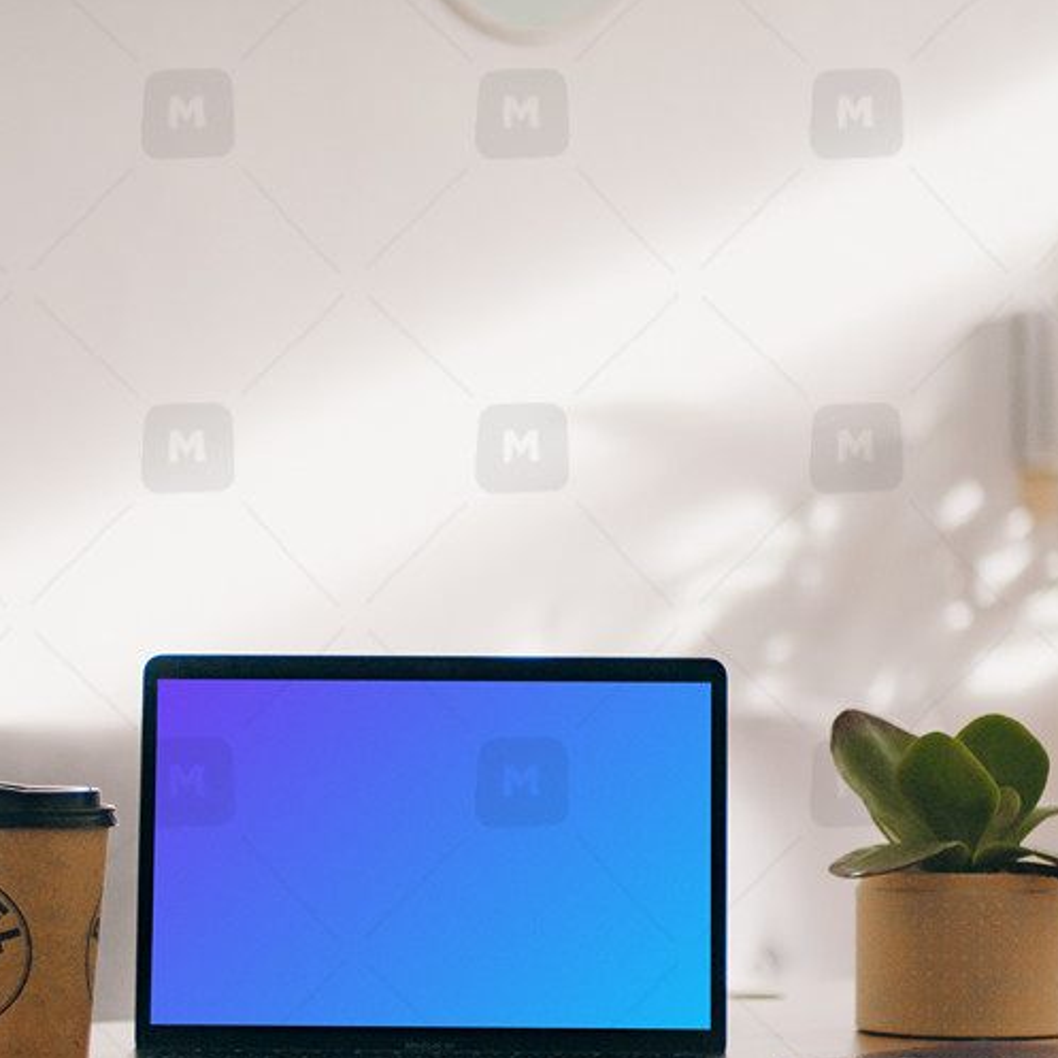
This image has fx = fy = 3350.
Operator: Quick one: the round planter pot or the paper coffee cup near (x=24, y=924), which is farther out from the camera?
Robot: round planter pot
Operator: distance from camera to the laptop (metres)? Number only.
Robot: 1.8
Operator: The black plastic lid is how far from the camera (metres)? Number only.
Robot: 1.6
